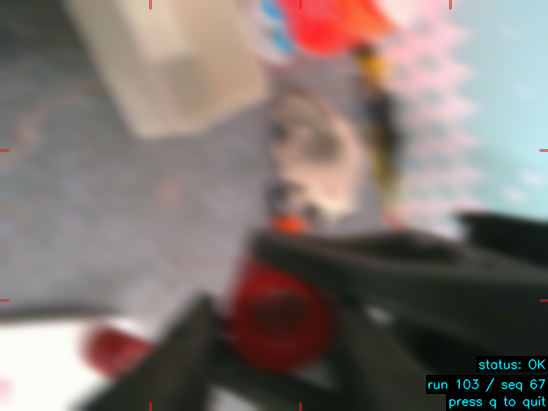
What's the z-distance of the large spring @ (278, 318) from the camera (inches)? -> 3.9 inches.
